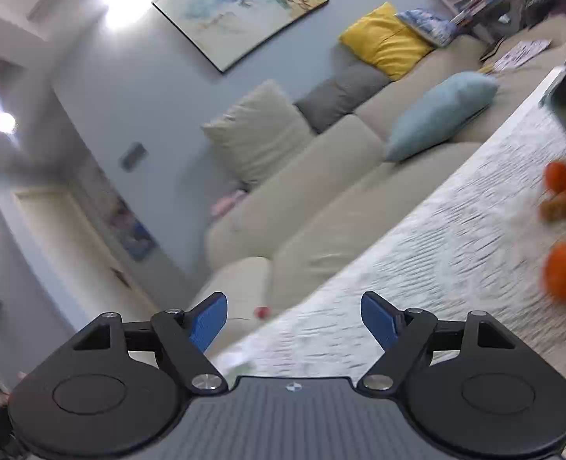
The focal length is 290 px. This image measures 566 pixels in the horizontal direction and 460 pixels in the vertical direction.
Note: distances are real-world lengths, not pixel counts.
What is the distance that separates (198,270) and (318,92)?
1166mm

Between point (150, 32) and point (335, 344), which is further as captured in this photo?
point (150, 32)

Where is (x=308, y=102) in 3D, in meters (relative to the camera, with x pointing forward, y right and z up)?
(1.383, 0.126, 0.649)

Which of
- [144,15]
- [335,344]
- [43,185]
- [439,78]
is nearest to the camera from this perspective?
[335,344]

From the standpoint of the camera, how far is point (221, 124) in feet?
4.45

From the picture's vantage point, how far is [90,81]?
4.697 ft

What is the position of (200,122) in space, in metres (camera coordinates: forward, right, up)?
(1.474, -0.453, 0.585)

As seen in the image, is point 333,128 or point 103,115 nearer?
point 333,128

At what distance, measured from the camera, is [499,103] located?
0.63 m

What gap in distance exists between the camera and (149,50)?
1395mm

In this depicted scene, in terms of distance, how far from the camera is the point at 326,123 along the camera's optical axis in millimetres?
1355

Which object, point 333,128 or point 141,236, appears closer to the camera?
point 333,128

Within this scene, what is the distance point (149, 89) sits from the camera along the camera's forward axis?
1.45 meters

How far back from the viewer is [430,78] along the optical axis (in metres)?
1.21

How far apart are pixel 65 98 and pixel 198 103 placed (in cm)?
108.9

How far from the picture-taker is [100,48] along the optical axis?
138.1 centimetres

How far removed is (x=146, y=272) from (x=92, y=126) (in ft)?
5.29

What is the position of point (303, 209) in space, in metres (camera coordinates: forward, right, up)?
(1.300, 0.090, 0.090)

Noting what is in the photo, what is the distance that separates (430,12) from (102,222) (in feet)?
10.84

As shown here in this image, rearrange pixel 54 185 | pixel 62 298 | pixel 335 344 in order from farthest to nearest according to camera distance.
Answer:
pixel 54 185 → pixel 62 298 → pixel 335 344

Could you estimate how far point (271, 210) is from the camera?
1332 mm

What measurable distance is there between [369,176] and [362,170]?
0.27 meters

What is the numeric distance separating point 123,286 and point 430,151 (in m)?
2.75
